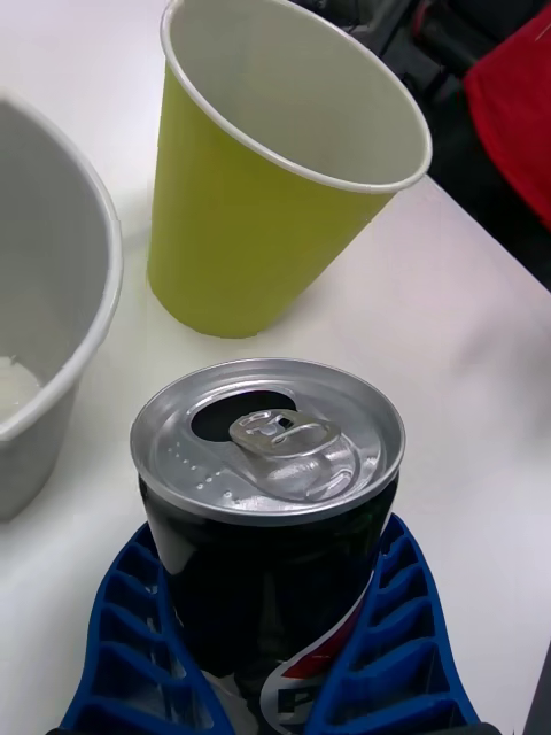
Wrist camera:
### depth from camera for point column 99, row 446
(in mm)
371

### Report the depth value at point column 171, row 115. (in mm)
287

### Please tell me the depth of point column 524, row 614 as seen from the camera. (in mm)
449

### Camera distance of point column 254, row 122 (mm)?
431

### What depth would a depth sensor at the camera report for point column 443, row 372 (mm)?
566

### What's the z-distance of point column 80, row 455 from the camera (mm)?
362

### Is the separation between point column 317, row 40 and the camera under 690 millimeters? Answer yes or no.
Yes

### Estimate the distance that separates point column 443, row 372 and point column 80, row 455. (in mm)
427

